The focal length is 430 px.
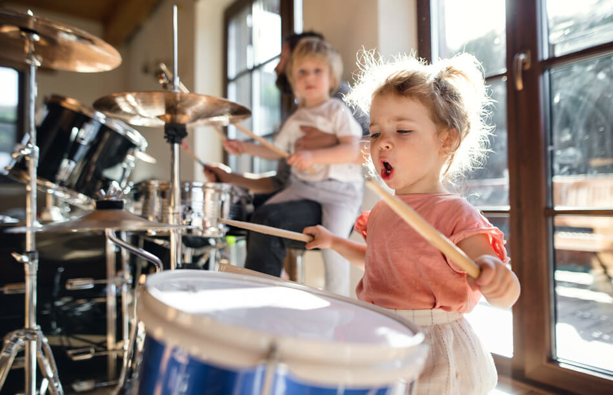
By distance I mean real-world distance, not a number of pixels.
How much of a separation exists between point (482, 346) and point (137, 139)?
149 cm

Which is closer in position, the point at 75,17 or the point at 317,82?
the point at 317,82

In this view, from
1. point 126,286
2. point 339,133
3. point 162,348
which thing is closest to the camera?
point 162,348

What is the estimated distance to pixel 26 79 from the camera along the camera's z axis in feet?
14.7

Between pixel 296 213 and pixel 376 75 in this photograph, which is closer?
pixel 376 75

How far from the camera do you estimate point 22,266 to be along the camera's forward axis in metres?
1.91

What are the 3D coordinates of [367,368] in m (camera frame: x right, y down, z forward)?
(0.05, 0.14, 0.36)

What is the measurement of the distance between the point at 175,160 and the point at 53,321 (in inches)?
46.6

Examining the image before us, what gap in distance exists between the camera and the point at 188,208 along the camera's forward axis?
4.32ft

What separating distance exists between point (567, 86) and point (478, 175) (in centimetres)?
38

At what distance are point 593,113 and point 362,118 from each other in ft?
2.28

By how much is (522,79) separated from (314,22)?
3.05 ft

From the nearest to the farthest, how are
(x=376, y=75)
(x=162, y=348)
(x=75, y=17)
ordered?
1. (x=162, y=348)
2. (x=376, y=75)
3. (x=75, y=17)

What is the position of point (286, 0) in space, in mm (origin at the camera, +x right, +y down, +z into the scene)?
(-106, -1057, 2301)

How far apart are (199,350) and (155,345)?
98 millimetres

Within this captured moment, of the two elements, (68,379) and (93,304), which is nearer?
(68,379)

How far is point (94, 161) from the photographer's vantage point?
1658 mm

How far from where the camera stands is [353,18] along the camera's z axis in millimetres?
1652

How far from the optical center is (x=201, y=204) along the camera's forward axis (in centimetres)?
133

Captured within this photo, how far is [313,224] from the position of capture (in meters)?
1.43

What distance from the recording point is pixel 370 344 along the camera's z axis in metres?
0.36

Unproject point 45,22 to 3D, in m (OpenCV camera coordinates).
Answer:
(-0.68, -0.45, 1.11)

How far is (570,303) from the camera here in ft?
4.14
